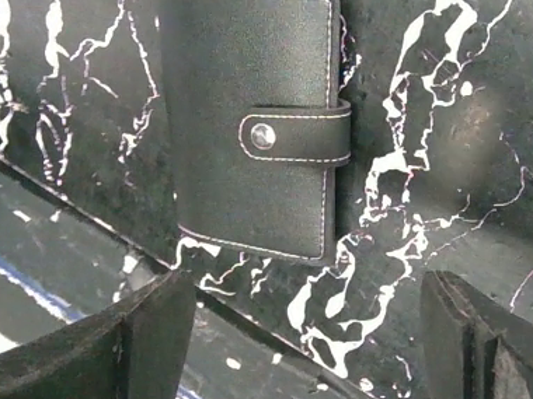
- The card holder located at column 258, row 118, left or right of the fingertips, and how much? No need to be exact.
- Left by 0.02 metres.
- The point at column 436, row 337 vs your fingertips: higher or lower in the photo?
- Lower.
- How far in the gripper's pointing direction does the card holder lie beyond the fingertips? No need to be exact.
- 0.07 metres.
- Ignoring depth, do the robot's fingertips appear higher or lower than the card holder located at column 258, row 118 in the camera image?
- Lower.
